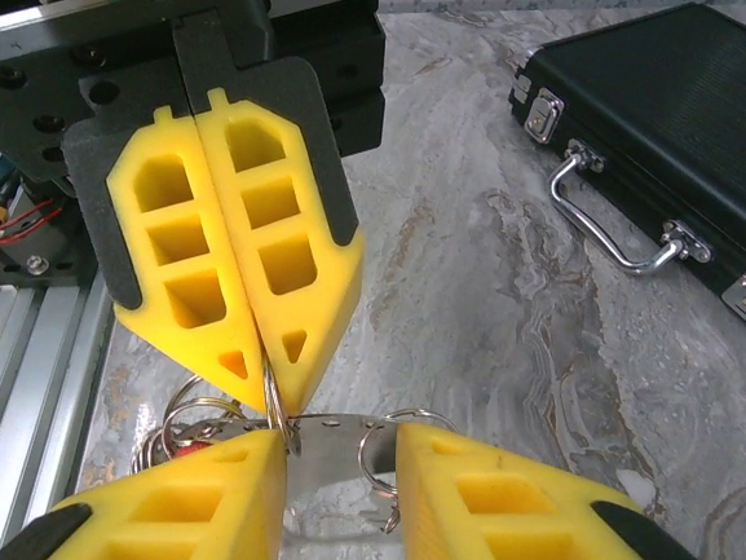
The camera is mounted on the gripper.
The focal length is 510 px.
Depth aside, aligning with the black case @ 650,89 needs a move of 23.7 cm right and 2.7 cm up.
From the lens, the black case @ 650,89 is about 37.5 cm away.
